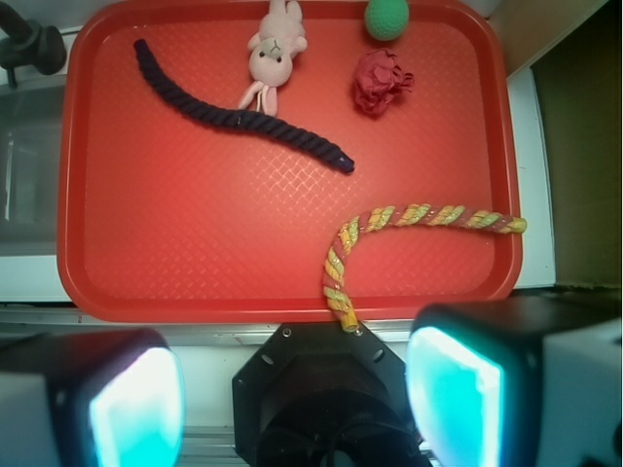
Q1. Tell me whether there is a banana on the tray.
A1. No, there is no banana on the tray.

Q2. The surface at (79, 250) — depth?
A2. 281 mm.

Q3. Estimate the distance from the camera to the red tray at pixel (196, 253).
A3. 285 mm.

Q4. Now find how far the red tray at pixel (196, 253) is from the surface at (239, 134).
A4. 114 mm.

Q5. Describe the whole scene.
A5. A red tray holds a dark rope, a curved yellow and red rope, a pale pink stuffed toy, a green textured ball and a crumpled red item. A sink with a dark tap is partly visible to the left, and the brown interior of what looks like an open box is to the right. The black gripper with glowing bluish fingertips is at the bottom of the view.

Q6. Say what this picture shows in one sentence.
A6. A robot gripper is positioned by a red tray holding two pieces of rope, a pink stuffed toy, a green ball and a crumpled red item.

